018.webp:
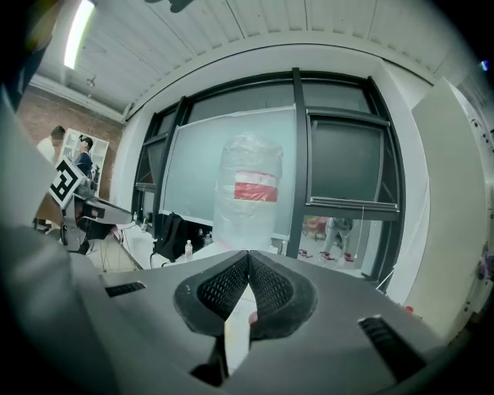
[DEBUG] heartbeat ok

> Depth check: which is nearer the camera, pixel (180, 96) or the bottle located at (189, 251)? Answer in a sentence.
Of pixel (180, 96) and the bottle located at (189, 251), the lower depth value goes to the bottle located at (189, 251).
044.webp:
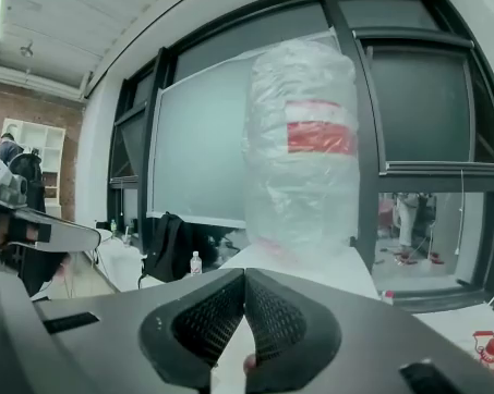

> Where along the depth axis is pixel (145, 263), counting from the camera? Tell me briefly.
In camera coordinates, pixel (145, 263) has a depth of 107.5 centimeters.
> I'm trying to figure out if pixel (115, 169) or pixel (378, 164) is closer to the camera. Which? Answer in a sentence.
Between pixel (115, 169) and pixel (378, 164), the one closer to the camera is pixel (378, 164).
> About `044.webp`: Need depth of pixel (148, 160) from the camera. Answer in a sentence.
Judging by eye, pixel (148, 160) is 140.1 centimeters from the camera.
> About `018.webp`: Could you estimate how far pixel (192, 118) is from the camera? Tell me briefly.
Along the camera's viewing axis, pixel (192, 118) is 146.9 centimeters out.
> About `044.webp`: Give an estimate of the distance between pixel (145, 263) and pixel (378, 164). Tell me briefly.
The distance from pixel (145, 263) to pixel (378, 164) is 155.2 centimeters.
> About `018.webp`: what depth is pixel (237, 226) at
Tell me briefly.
The distance from the camera to pixel (237, 226) is 37.6 centimeters.
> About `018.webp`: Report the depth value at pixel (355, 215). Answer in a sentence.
Seen from the camera, pixel (355, 215) lies at a depth of 67.6 centimeters.
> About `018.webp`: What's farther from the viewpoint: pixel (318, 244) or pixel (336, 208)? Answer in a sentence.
Comparing pixel (336, 208) and pixel (318, 244), the more distant object is pixel (318, 244).
